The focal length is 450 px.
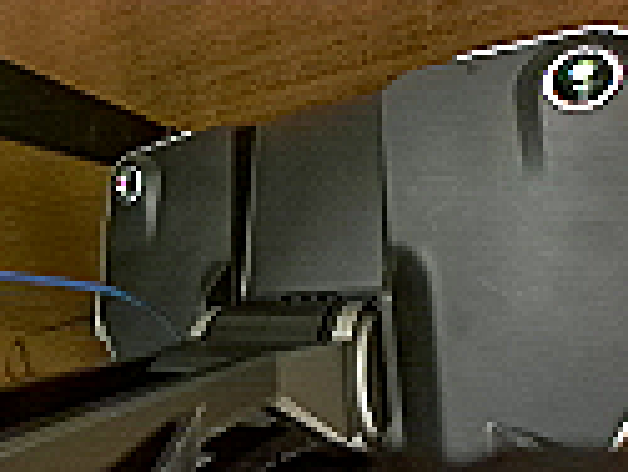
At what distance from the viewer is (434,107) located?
459 mm

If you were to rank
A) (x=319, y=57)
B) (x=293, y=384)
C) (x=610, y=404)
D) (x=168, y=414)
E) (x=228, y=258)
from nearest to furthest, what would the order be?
(x=168, y=414) → (x=293, y=384) → (x=610, y=404) → (x=228, y=258) → (x=319, y=57)

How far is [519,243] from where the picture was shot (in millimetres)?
410

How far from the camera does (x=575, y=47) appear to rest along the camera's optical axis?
1.354 ft

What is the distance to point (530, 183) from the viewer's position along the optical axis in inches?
16.33

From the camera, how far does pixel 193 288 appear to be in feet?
1.811

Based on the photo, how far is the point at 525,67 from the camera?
16.91 inches

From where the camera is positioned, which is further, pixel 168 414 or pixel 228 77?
pixel 228 77

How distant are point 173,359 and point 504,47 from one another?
0.394 meters

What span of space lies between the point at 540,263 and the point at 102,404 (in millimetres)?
357

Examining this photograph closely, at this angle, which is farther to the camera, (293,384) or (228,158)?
(228,158)

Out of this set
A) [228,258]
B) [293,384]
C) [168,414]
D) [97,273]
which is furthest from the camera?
[97,273]

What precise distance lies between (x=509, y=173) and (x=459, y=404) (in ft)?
0.684

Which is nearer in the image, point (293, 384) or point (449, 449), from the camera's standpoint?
point (293, 384)

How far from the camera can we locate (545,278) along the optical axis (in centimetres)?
40.0

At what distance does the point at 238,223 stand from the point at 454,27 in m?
0.440

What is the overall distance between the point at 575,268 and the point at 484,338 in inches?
3.64

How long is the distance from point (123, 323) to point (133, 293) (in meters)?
0.045

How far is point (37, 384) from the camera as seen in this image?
239mm

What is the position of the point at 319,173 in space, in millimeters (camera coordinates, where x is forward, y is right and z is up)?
(550, 5, 76)

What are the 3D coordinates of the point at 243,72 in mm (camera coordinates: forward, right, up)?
(842, -132, 306)

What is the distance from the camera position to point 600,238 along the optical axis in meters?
0.389

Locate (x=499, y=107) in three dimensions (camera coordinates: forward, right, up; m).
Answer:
(0.434, 0.170, 0.118)
